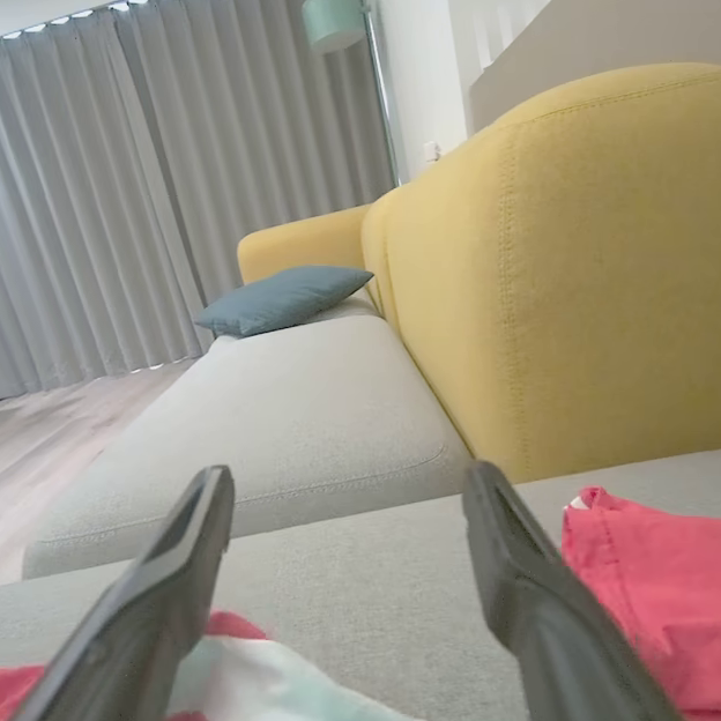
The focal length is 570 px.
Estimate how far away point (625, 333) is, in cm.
51.7
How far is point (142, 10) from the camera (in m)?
3.237
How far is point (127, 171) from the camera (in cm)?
350.0
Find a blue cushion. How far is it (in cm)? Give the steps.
Position in the image: (270, 305)
Edge pixels: (209, 328), (360, 270)
Apparent size = √((360 − 209)² + (328 − 270)²) = 162 px
Actual size ≈ 51.5 cm
Depth = focal length × actual size ÷ apparent size = 570 × 51.5 ÷ 162 = 181.2 cm
